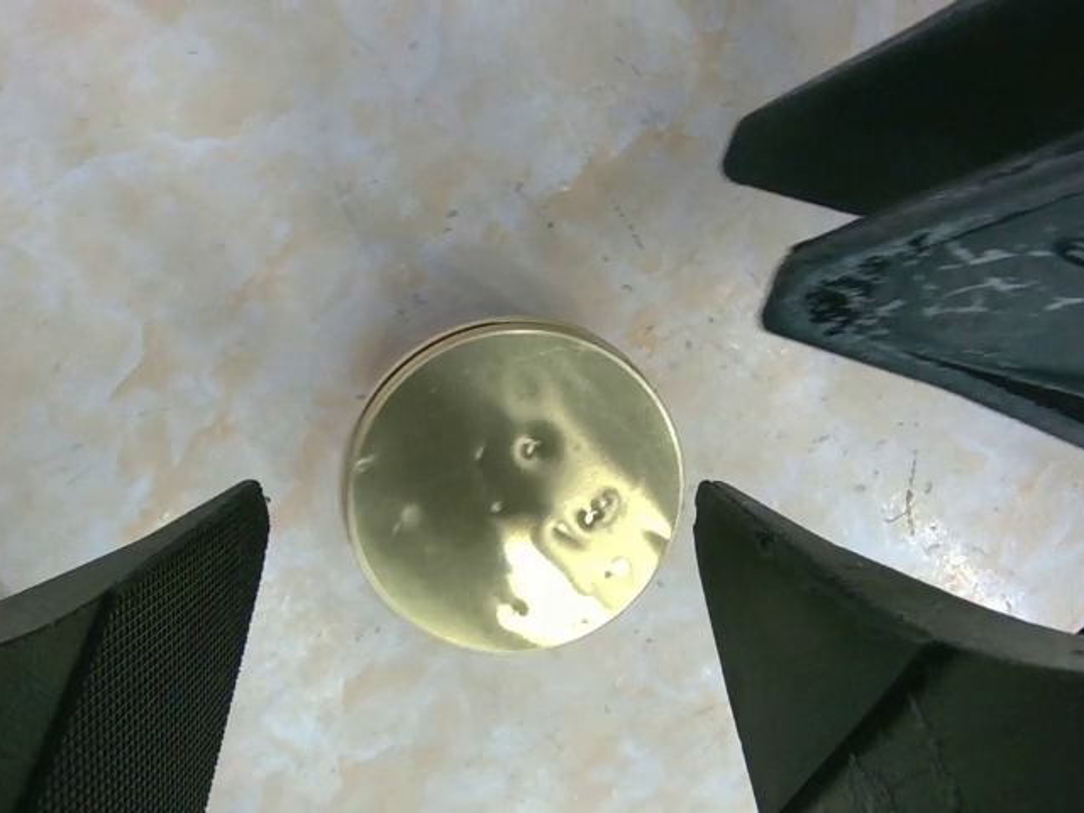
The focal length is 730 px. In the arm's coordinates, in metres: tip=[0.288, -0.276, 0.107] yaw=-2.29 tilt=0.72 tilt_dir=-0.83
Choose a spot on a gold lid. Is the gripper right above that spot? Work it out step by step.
Gold lid: at (515, 464)
Spot straight below the gripper: (472, 475)
Gap right in the image ≈ 0.010 m
Gap up in the image ≈ 0.002 m
Image right, in the arm's axes = (cos(yaw), sin(yaw)) = (cos(-2.29), sin(-2.29)) = (-0.659, -0.752)
Image up, in the arm's axes = (-sin(yaw), cos(yaw)) = (0.752, -0.659)
Move = gap right × image right + gap up × image up = 0.010 × (-0.659, -0.752) + 0.002 × (0.752, -0.659) = (-0.005, -0.009) m
Goal = tip + move = (0.288, -0.276) + (-0.005, -0.009) = (0.283, -0.285) m
Distance to move = √((-0.005)² + (-0.009)²) = 0.010 m
Lined up (within 0.02 m)? 0.010 < 0.02, so yes
